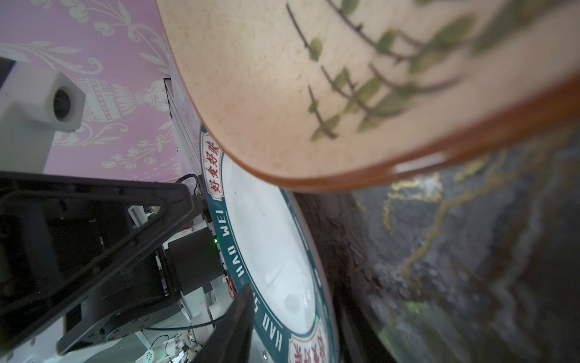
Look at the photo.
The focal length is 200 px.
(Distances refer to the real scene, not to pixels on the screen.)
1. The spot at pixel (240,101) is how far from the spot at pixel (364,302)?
about 9.5 centimetres
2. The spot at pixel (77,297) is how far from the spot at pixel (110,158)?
about 47.3 centimetres
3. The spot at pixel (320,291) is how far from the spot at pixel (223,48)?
about 10.8 centimetres
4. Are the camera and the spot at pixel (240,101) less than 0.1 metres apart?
yes
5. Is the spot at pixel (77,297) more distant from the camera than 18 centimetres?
no
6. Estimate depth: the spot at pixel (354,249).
about 8.3 centimetres
